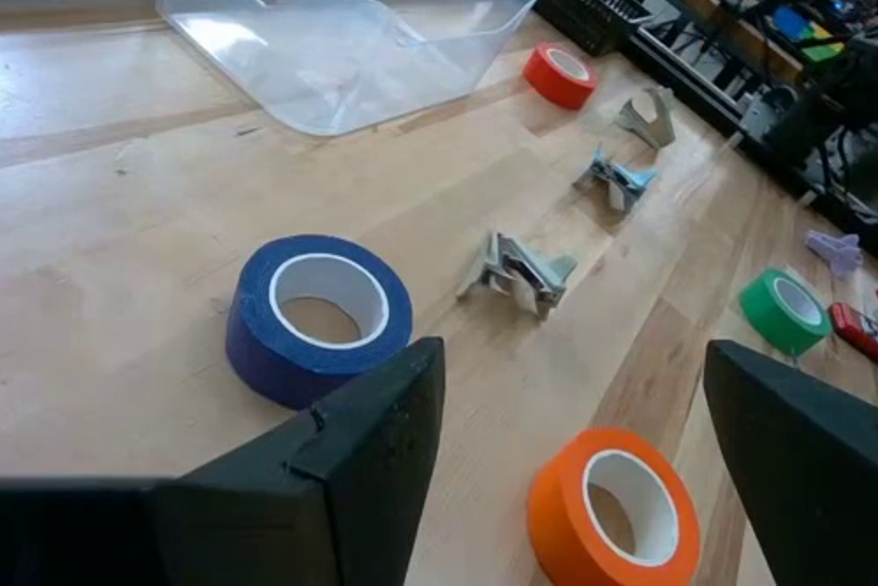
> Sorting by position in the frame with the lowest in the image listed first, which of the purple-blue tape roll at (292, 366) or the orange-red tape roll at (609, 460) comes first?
the orange-red tape roll
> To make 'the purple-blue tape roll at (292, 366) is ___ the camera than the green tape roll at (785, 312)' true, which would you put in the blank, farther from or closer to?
closer to
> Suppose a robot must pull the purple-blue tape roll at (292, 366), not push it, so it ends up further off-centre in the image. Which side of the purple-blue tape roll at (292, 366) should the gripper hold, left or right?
left
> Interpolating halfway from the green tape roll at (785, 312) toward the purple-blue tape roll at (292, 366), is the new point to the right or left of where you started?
left
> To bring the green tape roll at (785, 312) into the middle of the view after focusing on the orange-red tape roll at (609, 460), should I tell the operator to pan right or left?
right
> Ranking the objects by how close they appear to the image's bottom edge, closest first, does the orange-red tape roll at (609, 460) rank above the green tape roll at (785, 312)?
yes
